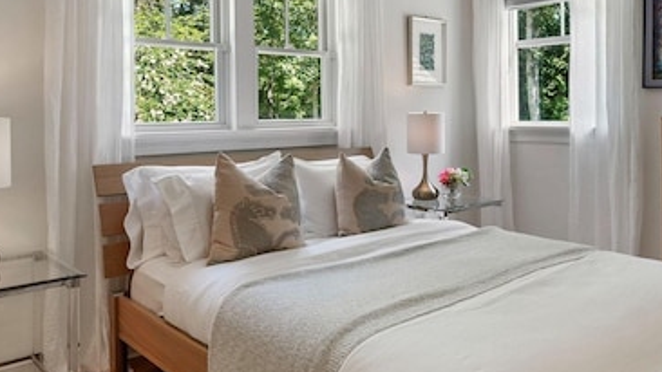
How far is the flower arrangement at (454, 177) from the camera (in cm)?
413.3
